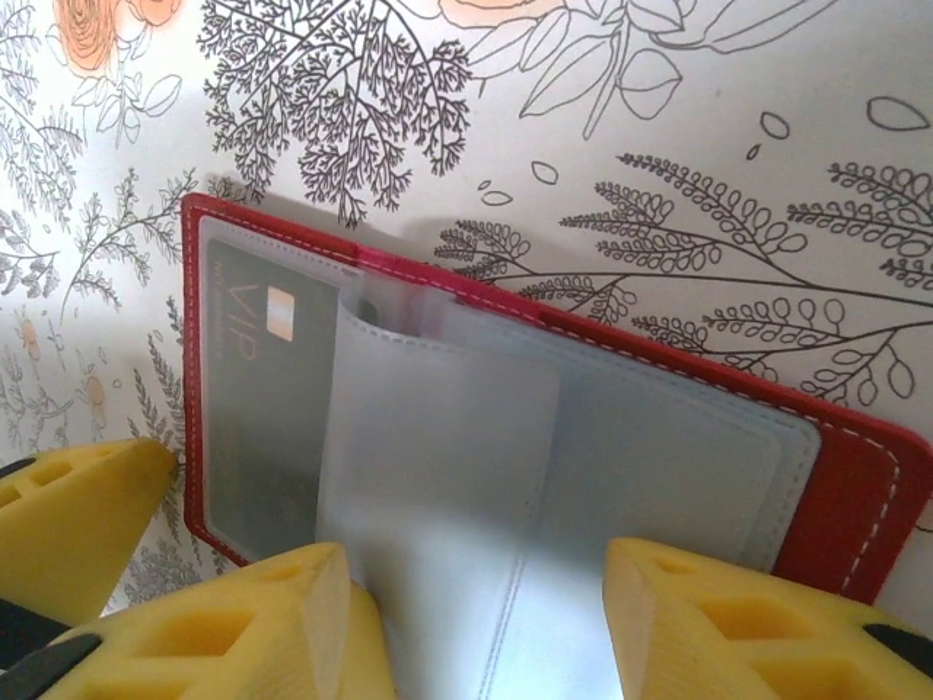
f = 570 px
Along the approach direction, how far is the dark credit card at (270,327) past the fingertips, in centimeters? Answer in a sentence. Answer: The remaining forward travel before the fingers are even with the dark credit card at (270,327) is 5.6 cm.
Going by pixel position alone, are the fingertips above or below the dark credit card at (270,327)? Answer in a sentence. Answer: The fingertips appear below the dark credit card at (270,327) in the picture.
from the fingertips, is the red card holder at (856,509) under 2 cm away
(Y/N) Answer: N
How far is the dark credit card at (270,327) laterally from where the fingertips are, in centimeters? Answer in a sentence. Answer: The lateral shift required before the jaws line up with the dark credit card at (270,327) is 4.8 cm left.
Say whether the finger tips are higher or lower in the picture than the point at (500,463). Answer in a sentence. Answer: In the picture, the finger tips appear lower than the point at (500,463).
